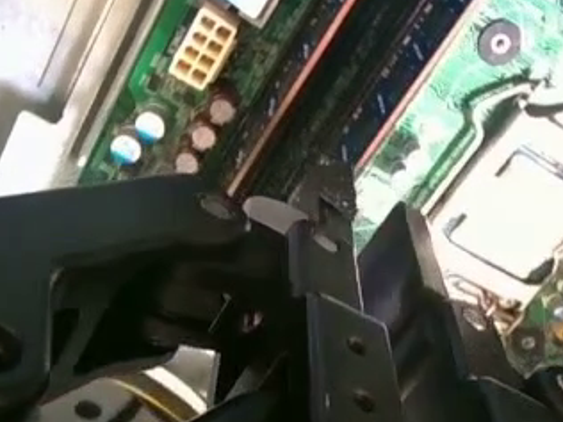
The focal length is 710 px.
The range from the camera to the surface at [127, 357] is 10 centimetres.
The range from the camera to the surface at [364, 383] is 8 centimetres.
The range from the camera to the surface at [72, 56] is 21 centimetres.
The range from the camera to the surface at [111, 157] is 20 centimetres.
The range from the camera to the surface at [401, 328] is 12 centimetres.
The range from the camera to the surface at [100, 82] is 21 centimetres.
